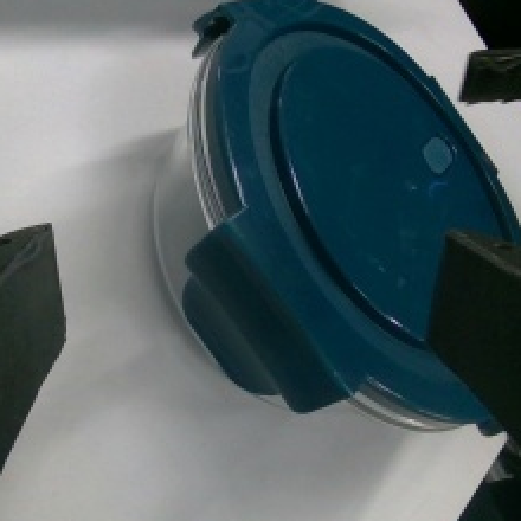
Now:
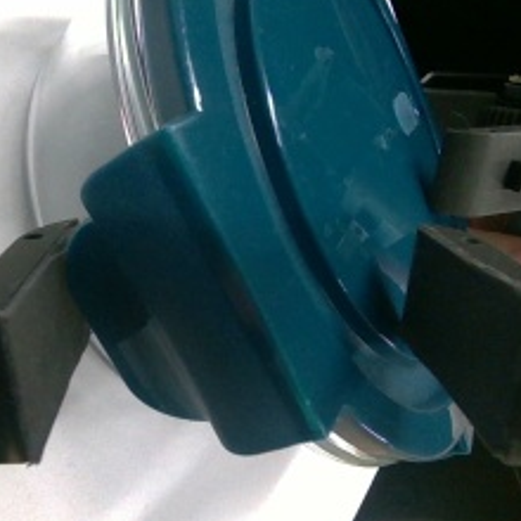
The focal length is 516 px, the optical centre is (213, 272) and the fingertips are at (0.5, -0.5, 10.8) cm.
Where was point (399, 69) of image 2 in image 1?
[431, 119]
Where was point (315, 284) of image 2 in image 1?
[343, 298]
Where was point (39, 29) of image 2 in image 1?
[153, 145]
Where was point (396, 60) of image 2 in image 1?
[429, 112]
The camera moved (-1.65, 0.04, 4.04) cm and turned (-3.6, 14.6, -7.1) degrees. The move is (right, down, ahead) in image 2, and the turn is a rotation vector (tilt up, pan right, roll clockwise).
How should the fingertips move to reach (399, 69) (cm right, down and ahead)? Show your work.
Match in image 1: (431, 119)
Lens distortion: small
Corrected for the turn = (431, 119) rotated by (3.6, -14.6, 7.1) degrees = (309, 115)
Shift in x = 309 - 399 = -90 px
Pixels from centre = 309 - 213 = 96 px
Depth = (focal length · move right - pixels from centre · move ahead) / shift = (516 · (-1.65) - 96 · 4.04) / (-90) = (-851.4 - 387.84) / (-90) = -1239.24 / (-90) = 13.8 cm
Right of the camera = (x - centre x) · depth / focal length = (399 - 213) · 13.8 / 516 = 5.0 cm
Down from the camera = (y - centre y) · depth / focal length = (69 - 272) · 13.8 / 516 = -5.4 cm
Offset = (right, down, depth) - fingertips = (5.0, -5.4, 13.8) - (0.5, -0.5, 10.8) = (4.5, -4.9, 3.0) cm
Between the fingers? no
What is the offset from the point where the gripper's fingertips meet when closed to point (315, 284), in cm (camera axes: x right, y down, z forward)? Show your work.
Match in image 1: (343, 298)
Lens distortion: small
Corrected for the turn = (343, 298) rotated by (3.6, -14.6, 7.1) degrees = (207, 273)
Shift in x = 207 - 315 = -108 px
Pixels from centre = 207 - 213 = -6 px
Depth = (focal length · move right - pixels from centre · move ahead) / shift = (516 · (-1.65) - (-6) · 4.04) / (-108) = (-851.4 - (-24.24)) / (-108) = -827.16 / (-108) = 7.7 cm
Right of the camera = (x - centre x) · depth / focal length = (315 - 213) · 7.7 / 516 = 1.5 cm
Down from the camera = (y - centre y) · depth / focal length = (284 - 272) · 7.7 / 516 = 0.2 cm
Offset = (right, down, depth) - fingertips = (1.5, 0.2, 7.7) - (0.5, -0.5, 10.8) = (1.0, 0.7, -3.1) cm
Between the fingers? maybe
